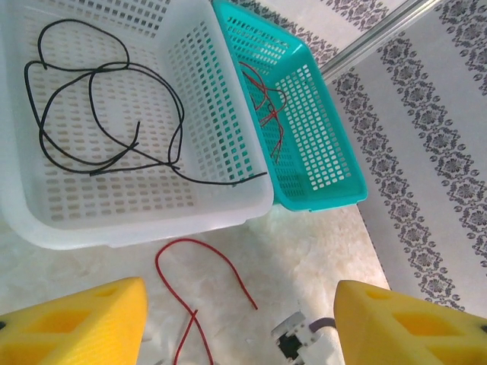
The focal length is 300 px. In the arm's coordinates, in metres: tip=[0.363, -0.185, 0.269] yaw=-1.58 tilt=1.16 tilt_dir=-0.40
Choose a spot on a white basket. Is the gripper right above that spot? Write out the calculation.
White basket: at (136, 232)
Spot straight below the gripper: (50, 341)
Offset right in the picture ≈ 0.017 m
Offset up in the picture ≈ 0.072 m
Picture right, in the arm's axes = (cos(yaw), sin(yaw)) = (cos(-1.58), sin(-1.58)) = (-0.009, -1.000)
Picture up, in the arm's axes = (-sin(yaw), cos(yaw)) = (1.000, -0.009)
Move = offset right × picture right + offset up × picture up = 0.017 × (-0.009, -1.000) + 0.072 × (1.000, -0.009) = (0.072, -0.018) m
Target = tip + move = (0.363, -0.185) + (0.072, -0.018) = (0.435, -0.203) m
Distance to move = √(0.072² + (-0.018)²) = 0.074 m
Lined up (within 0.02 m)? 0.074 ≥ 0.02, so no
